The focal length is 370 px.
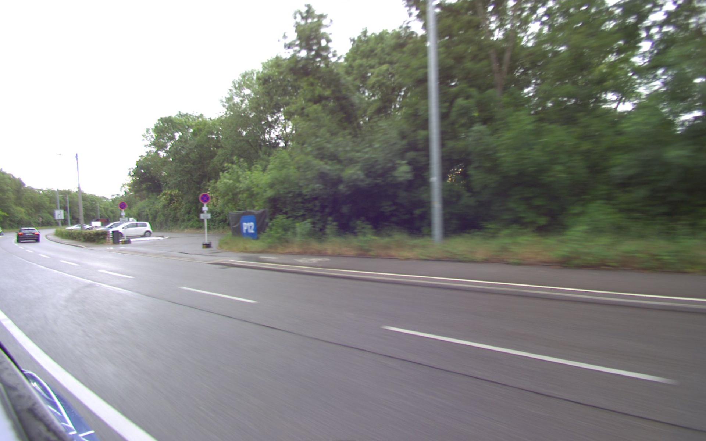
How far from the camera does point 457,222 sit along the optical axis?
44.9ft

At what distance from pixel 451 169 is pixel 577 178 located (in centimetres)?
438

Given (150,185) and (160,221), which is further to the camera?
(150,185)

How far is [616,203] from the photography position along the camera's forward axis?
1114cm

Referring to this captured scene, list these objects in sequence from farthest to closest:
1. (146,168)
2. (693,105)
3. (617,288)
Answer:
(146,168) → (693,105) → (617,288)

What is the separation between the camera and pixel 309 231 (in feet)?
50.4

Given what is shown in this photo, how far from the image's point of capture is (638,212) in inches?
402

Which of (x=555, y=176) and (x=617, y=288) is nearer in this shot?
(x=617, y=288)

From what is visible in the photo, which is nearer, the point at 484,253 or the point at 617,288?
the point at 617,288

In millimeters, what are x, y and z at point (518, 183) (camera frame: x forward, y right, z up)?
(11673, 5438, 1091)

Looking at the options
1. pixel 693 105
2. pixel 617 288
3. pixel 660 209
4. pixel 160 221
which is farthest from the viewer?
pixel 160 221

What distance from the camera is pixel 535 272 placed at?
876cm

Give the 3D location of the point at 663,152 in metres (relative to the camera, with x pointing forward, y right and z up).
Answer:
(9.07, 7.82, 1.60)

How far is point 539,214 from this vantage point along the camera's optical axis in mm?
11622

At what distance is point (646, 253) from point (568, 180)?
2877 millimetres

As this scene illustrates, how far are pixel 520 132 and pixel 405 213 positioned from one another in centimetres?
523

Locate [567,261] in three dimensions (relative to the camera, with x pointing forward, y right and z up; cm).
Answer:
(929, 556, -104)

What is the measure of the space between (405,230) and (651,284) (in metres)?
9.15

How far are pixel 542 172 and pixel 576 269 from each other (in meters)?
3.97

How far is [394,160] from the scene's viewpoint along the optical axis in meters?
14.1

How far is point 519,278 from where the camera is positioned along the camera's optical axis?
8.27m

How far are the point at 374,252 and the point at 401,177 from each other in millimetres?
2882

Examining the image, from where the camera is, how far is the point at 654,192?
9.60 metres
